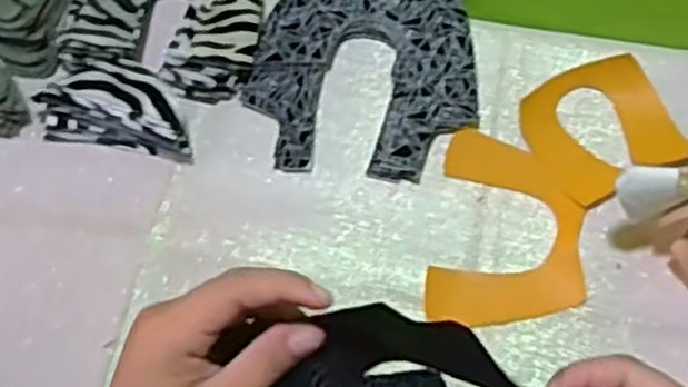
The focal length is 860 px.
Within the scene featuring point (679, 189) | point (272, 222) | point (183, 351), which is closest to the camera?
point (183, 351)

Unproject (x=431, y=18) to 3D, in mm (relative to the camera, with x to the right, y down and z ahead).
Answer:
(78, -155, 753)

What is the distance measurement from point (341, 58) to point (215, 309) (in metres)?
0.45

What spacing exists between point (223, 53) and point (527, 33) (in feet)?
0.91

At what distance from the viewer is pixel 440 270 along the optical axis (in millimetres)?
670

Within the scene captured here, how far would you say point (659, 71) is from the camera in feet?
2.44

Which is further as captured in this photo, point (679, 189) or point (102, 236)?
point (102, 236)

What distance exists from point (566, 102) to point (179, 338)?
0.49 m

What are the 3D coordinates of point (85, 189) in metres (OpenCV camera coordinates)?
(-0.213, -0.003, 0.720)

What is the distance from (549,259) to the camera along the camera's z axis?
0.67 meters

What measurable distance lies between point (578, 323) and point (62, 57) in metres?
0.49

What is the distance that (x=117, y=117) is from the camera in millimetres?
699

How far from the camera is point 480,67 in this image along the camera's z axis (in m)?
0.78

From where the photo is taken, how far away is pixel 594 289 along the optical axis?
26.06 inches

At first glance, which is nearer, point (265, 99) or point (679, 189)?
point (679, 189)

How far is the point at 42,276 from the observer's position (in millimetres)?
689

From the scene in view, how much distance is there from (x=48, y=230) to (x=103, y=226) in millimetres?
44

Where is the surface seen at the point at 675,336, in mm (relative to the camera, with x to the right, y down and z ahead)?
(254, 109, 647)

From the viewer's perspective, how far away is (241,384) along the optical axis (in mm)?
354

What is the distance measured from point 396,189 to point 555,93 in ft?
0.55

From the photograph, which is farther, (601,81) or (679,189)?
(601,81)

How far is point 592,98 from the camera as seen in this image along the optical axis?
735 millimetres

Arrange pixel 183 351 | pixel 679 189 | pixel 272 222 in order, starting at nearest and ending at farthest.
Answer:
pixel 183 351
pixel 679 189
pixel 272 222
